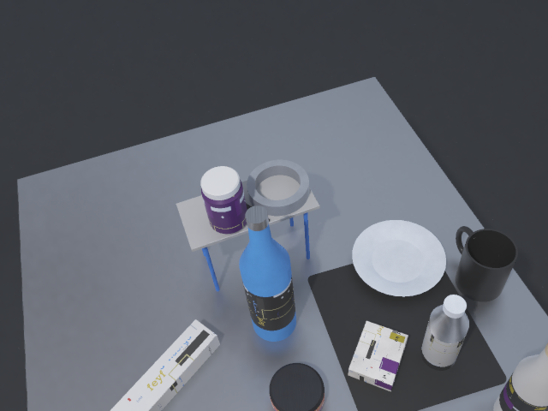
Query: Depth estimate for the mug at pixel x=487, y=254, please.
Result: 39.4 inches
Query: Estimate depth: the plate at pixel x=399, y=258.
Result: 41.0 inches
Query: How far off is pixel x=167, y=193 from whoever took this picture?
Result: 47.0 inches
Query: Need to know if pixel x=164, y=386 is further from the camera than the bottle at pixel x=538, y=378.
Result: yes
